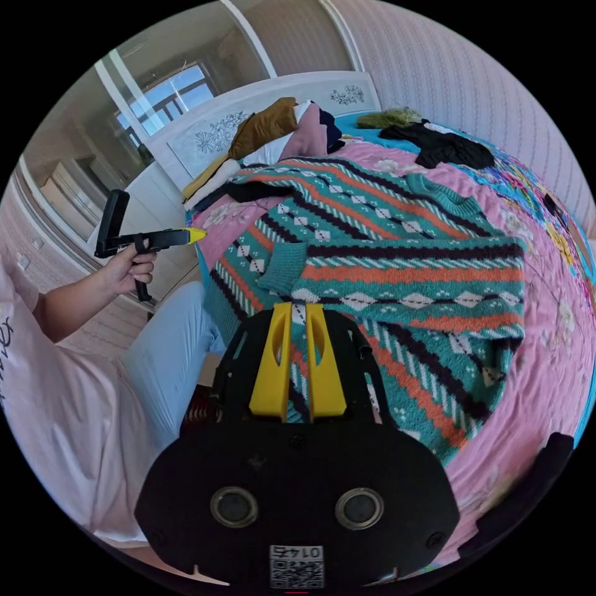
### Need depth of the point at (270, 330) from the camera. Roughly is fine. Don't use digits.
Nine centimetres.

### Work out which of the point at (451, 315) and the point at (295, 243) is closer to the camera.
The point at (451, 315).

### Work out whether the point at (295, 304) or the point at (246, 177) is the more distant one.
The point at (246, 177).

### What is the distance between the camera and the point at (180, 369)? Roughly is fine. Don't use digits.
Thirty-three centimetres.

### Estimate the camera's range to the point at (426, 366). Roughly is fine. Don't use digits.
Eighteen centimetres.

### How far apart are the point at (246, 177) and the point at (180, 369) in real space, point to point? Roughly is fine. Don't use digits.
Fifty-nine centimetres.

